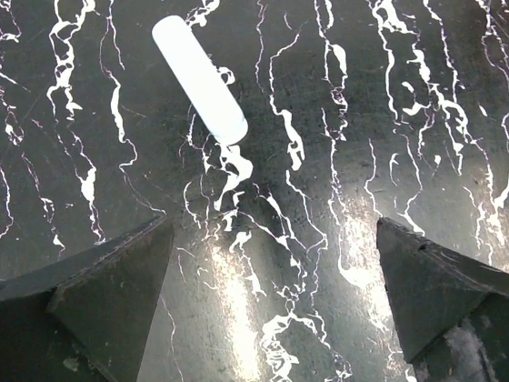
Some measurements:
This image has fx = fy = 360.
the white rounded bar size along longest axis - 10.9 centimetres
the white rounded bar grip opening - 2.9 centimetres
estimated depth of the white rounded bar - 26.0 centimetres
